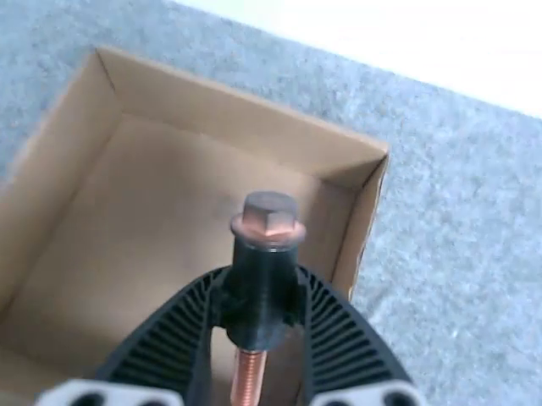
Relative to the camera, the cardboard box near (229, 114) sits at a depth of 0.203 meters.
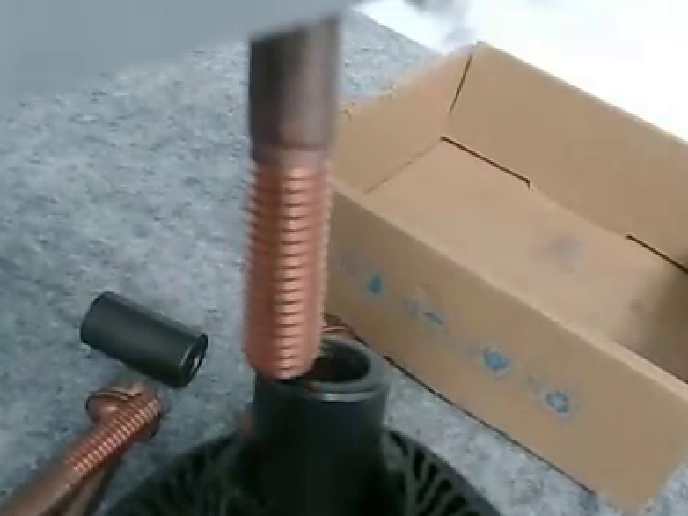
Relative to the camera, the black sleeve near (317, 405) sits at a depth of 0.106 meters.
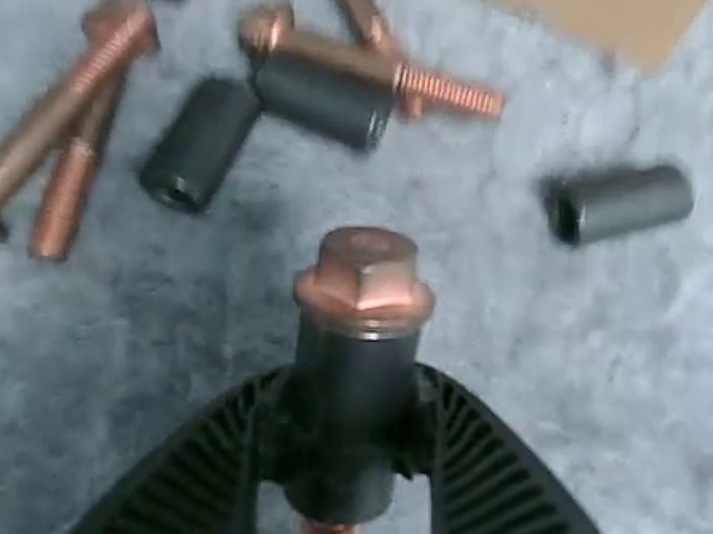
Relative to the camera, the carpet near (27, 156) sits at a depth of 0.172 meters.
